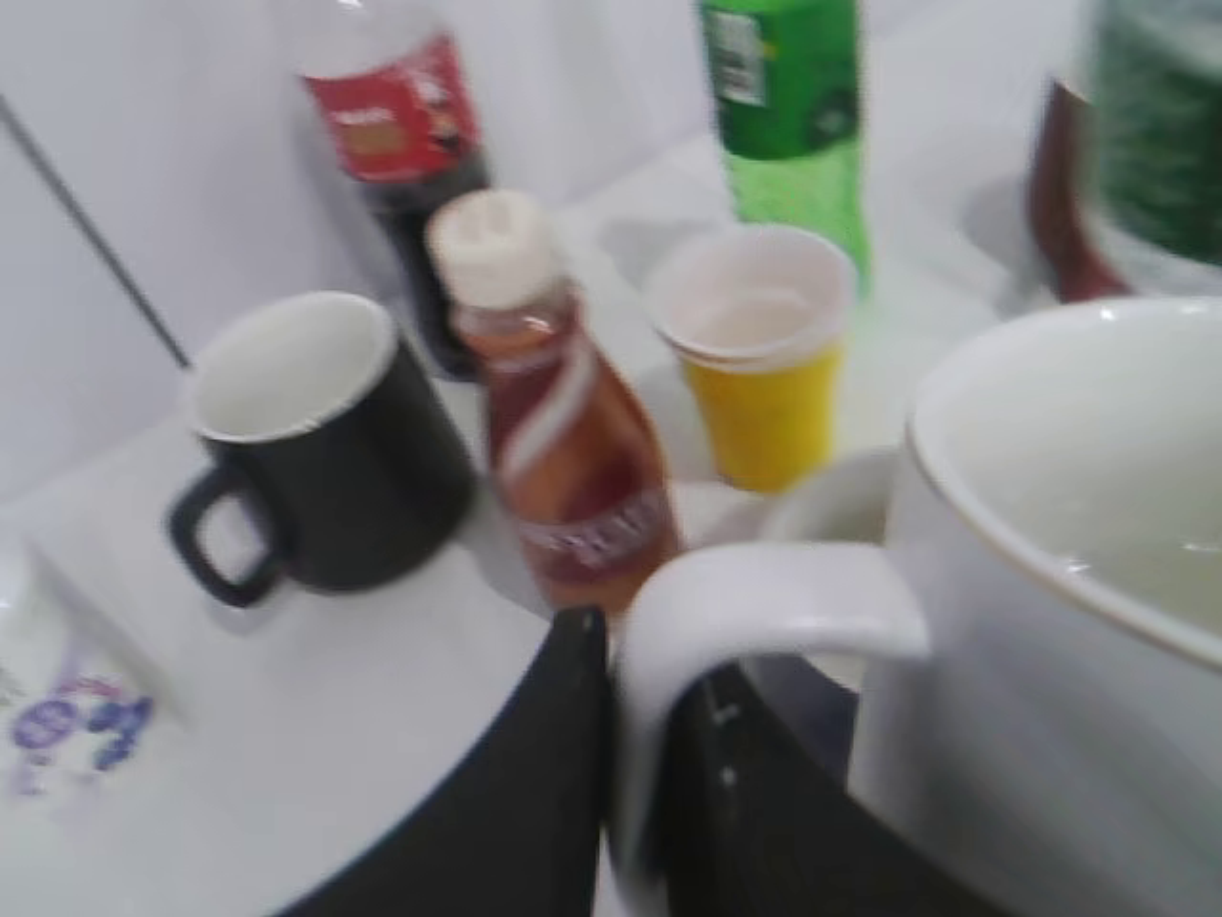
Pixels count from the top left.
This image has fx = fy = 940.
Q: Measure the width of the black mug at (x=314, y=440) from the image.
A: Around 10.5 centimetres, I'd say.
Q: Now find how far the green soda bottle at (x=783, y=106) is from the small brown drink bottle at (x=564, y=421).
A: The distance is about 15.7 centimetres.
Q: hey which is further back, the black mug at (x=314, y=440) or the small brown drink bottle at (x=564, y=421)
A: That would be the black mug.
